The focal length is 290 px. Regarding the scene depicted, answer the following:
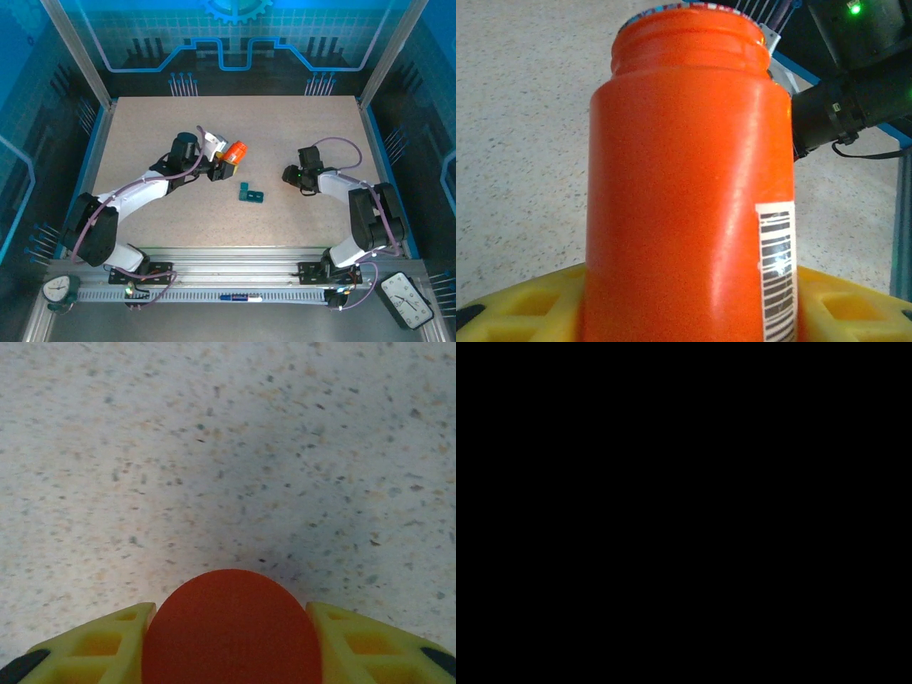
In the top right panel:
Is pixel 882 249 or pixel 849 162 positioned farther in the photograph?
pixel 849 162

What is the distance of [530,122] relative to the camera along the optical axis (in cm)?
32.0

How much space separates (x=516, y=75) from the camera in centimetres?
35.3

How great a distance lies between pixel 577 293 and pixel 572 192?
0.783 feet

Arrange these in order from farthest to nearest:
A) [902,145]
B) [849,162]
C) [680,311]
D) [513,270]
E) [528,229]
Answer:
1. [902,145]
2. [849,162]
3. [528,229]
4. [513,270]
5. [680,311]

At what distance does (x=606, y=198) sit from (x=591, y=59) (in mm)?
408

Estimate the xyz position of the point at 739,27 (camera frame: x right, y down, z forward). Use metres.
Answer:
(0.012, -0.031, 0.061)

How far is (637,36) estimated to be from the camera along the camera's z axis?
0.062 metres

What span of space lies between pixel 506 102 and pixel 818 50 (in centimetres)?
57.7

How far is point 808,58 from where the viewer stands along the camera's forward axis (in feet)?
2.014

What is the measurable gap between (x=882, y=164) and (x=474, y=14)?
0.663 metres

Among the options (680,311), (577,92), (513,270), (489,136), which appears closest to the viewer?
(680,311)

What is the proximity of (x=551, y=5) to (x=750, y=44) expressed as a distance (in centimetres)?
51.5

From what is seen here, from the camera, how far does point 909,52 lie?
213mm

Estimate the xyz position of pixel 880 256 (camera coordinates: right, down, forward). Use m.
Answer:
(0.250, 0.108, 0.363)

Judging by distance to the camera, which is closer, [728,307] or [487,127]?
[728,307]

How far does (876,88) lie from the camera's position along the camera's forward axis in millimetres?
229

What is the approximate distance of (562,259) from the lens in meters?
0.248

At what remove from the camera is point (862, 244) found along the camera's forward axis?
14.35 inches

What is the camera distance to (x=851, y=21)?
20.2cm

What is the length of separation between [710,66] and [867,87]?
0.232 metres

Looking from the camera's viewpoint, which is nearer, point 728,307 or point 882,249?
point 728,307

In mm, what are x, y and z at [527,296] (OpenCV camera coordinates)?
(-35, 28, 65)
